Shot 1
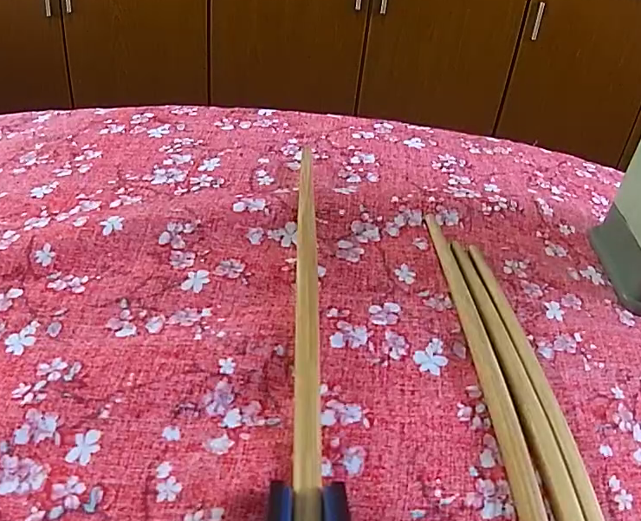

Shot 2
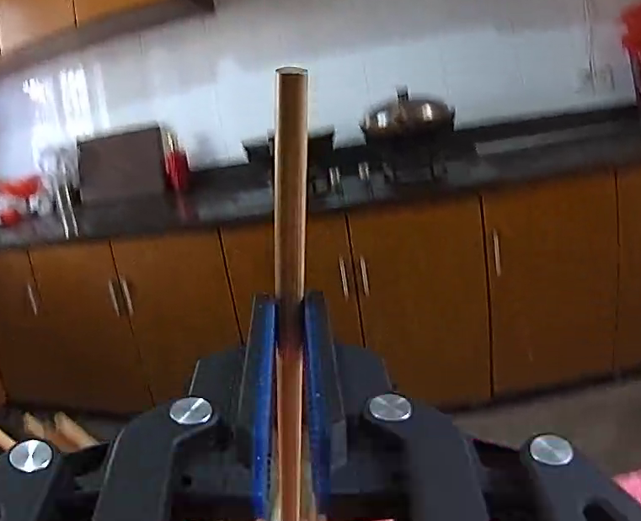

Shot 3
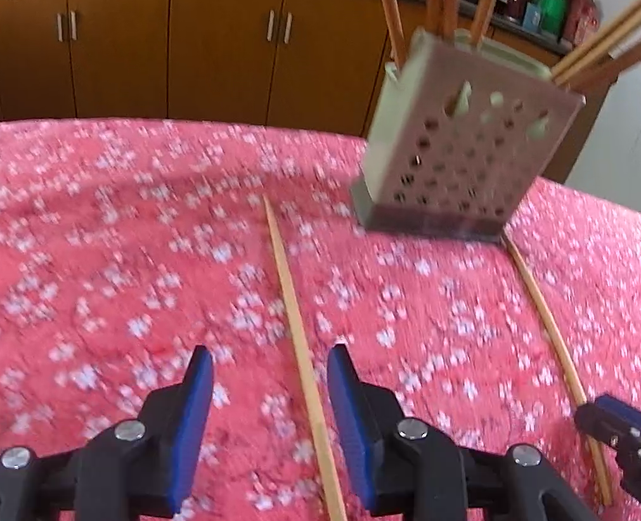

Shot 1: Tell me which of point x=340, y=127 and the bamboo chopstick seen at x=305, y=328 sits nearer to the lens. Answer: bamboo chopstick seen at x=305, y=328
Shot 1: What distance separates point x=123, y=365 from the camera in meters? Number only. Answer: 0.147
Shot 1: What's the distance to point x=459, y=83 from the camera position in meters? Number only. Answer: 1.317
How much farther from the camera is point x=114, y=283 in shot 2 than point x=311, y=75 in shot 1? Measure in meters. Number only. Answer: 0.317
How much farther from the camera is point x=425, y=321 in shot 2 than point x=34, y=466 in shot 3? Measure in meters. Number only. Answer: 1.470
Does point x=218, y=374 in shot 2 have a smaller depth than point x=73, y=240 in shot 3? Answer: Yes
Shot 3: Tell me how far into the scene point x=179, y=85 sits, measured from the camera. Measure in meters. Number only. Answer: 1.260
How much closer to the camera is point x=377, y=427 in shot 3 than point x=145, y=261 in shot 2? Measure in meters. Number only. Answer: 1.506
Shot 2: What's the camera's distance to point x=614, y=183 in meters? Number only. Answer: 1.318
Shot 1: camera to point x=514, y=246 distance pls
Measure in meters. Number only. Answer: 0.217
